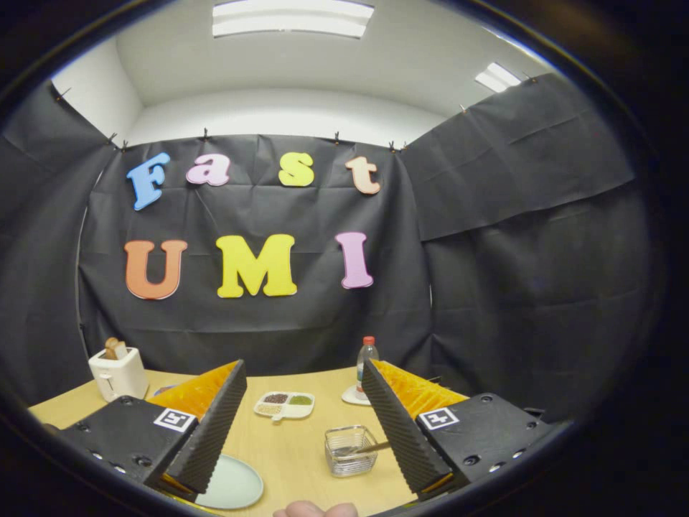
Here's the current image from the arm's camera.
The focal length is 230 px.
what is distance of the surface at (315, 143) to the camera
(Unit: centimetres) 114.7
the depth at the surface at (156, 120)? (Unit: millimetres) 889
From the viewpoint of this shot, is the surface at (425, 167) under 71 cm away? no
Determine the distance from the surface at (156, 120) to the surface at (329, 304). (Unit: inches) 71.3
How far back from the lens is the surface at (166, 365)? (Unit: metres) 0.652
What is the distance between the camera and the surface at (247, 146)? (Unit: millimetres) 1010
